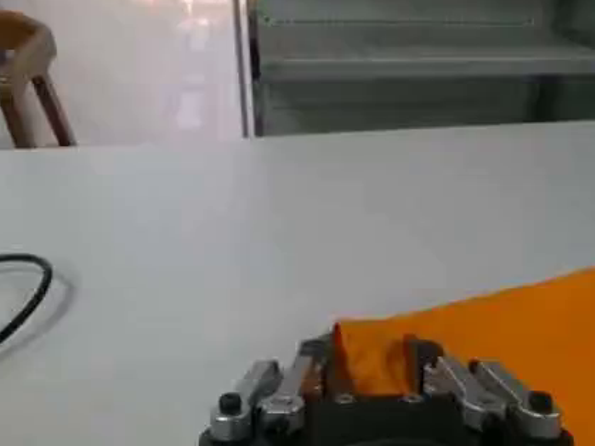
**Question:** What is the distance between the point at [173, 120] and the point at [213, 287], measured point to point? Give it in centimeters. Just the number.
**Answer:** 140.0

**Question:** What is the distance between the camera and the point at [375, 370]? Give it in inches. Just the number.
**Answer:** 8.1

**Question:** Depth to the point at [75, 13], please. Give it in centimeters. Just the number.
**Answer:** 141.0

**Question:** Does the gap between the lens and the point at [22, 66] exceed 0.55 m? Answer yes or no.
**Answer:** yes

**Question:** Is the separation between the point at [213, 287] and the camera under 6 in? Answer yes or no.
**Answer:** no

